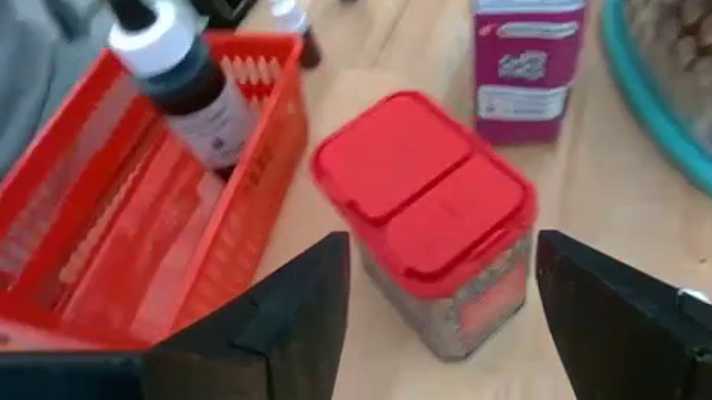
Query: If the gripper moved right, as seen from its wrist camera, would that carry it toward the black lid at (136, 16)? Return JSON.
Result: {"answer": "no"}
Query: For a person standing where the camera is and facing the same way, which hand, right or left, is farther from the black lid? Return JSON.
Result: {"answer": "right"}
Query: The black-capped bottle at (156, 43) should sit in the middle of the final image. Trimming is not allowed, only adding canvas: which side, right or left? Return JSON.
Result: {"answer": "left"}
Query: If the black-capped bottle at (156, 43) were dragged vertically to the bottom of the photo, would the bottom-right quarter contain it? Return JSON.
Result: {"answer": "no"}
